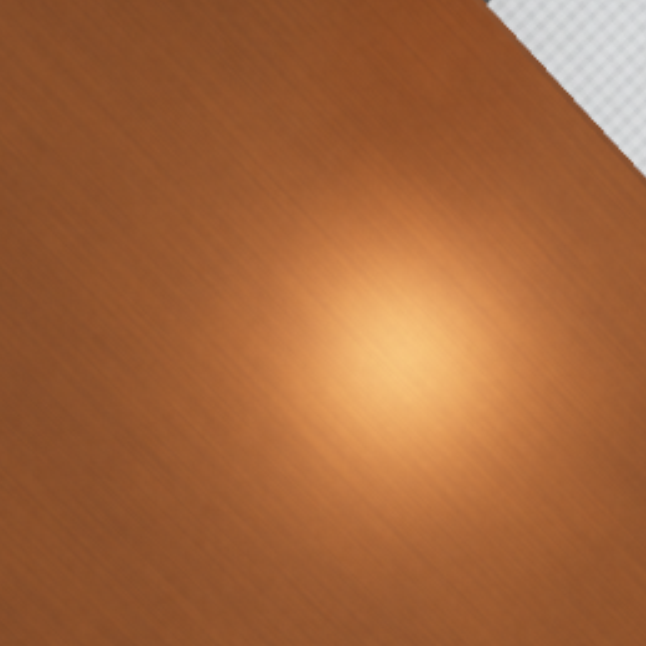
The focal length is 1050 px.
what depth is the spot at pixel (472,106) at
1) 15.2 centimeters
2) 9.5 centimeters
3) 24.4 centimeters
3)

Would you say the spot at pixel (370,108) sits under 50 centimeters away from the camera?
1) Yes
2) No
1)

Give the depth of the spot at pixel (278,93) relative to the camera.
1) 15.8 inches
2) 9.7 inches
2)

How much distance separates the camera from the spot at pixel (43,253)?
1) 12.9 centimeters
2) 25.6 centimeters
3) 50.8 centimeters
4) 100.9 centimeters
2)

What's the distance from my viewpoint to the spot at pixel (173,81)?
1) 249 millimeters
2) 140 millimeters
1)

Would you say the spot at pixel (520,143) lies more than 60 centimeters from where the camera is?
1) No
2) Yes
1)

